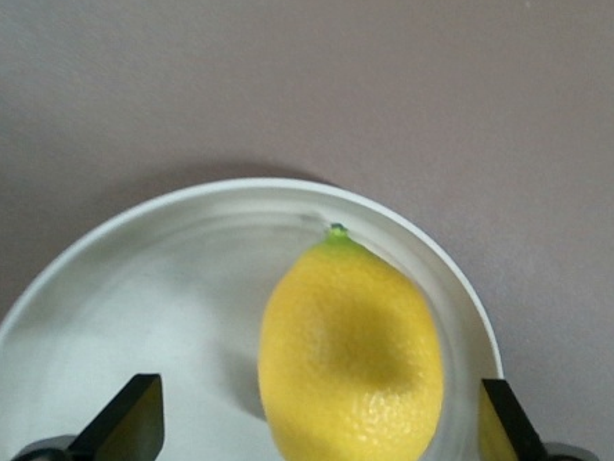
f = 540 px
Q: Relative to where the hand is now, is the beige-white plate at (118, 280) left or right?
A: left
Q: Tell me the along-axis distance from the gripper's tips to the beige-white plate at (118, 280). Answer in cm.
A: 3.1 centimeters
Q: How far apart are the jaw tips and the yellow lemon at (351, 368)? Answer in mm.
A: 15 millimeters
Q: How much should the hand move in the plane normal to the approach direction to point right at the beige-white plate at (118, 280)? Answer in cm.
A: left: 7.5 centimeters; up: 3.1 centimeters
